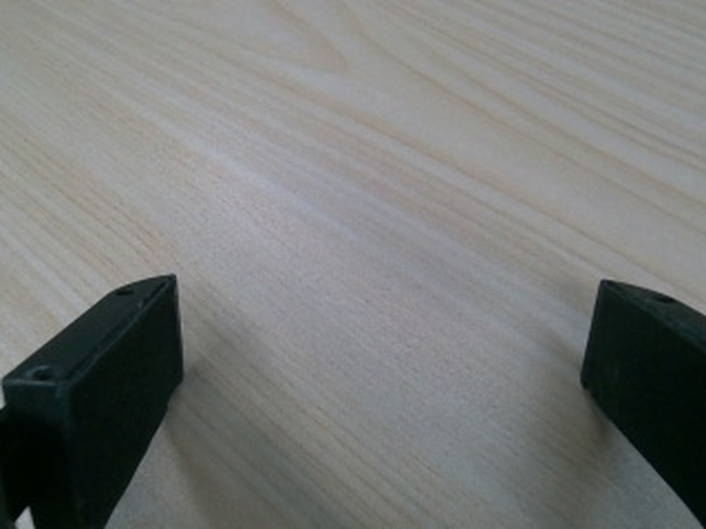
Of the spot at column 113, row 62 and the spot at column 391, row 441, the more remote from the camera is the spot at column 113, row 62.
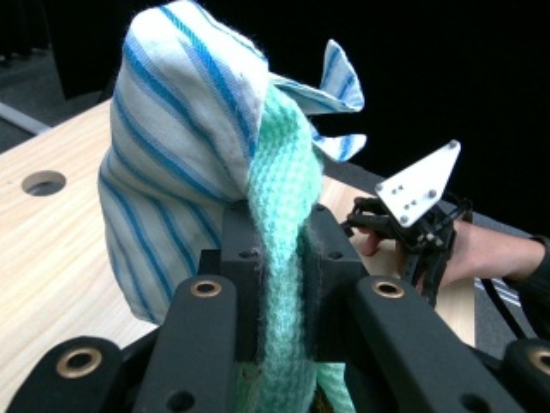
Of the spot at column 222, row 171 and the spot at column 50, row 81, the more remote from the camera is the spot at column 50, row 81.
